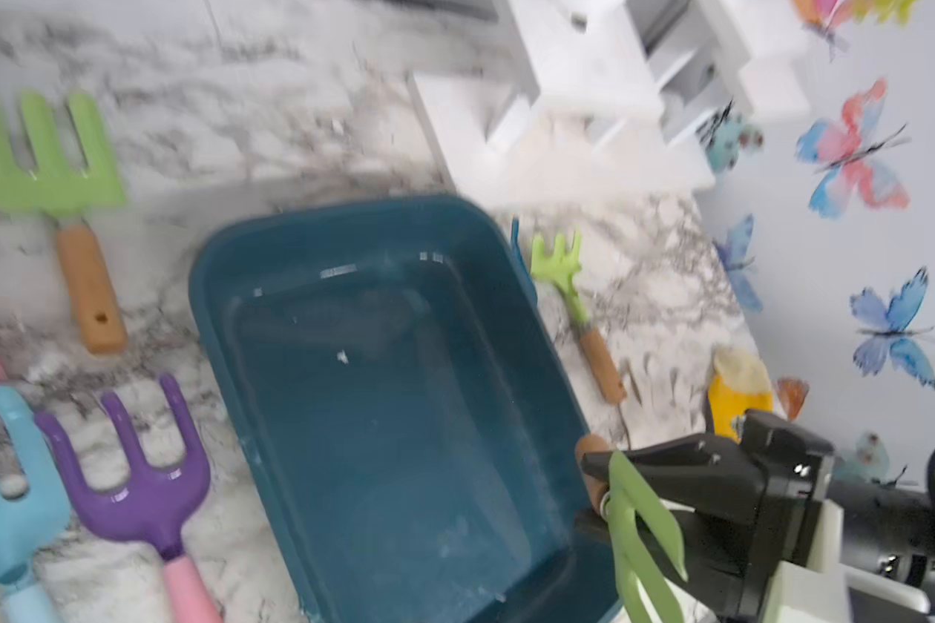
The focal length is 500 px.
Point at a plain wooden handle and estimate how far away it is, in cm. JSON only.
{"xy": [78, 248], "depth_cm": 31.6}
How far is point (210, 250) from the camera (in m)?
0.310
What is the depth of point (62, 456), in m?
0.300
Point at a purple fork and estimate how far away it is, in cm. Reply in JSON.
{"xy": [147, 507], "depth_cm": 31.2}
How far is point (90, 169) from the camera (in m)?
0.347
